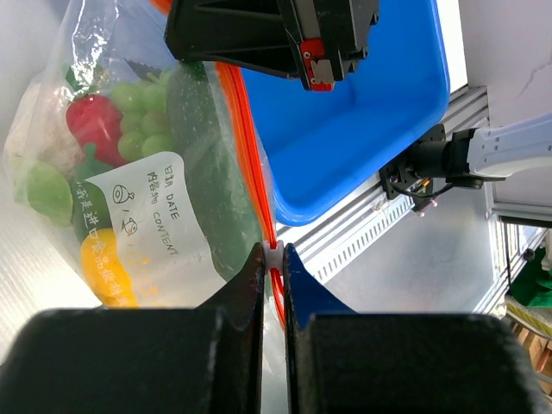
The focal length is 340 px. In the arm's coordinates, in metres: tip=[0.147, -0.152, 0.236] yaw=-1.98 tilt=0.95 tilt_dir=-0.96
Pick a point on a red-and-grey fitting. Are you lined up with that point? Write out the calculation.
Red-and-grey fitting: pixel (315, 63)
Going straight down, the gripper lands at: (142, 206)
Error right in the picture ≈ 0.004 m
Error up in the picture ≈ 0.075 m
Picture right, in the arm's axes = (cos(yaw), sin(yaw)) = (cos(-1.98), sin(-1.98)) = (-0.398, -0.917)
Picture up, in the arm's axes = (-sin(yaw), cos(yaw)) = (0.917, -0.398)
Move = error right × picture right + error up × picture up = 0.004 × (-0.398, -0.917) + 0.075 × (0.917, -0.398) = (0.067, -0.034) m
Target = tip + move = (0.147, -0.152) + (0.067, -0.034) = (0.214, -0.186) m
Length of the move = √(0.067² + (-0.034)²) = 0.075 m
Lined up (within 0.02 m)? 0.075 ≥ 0.02, so no
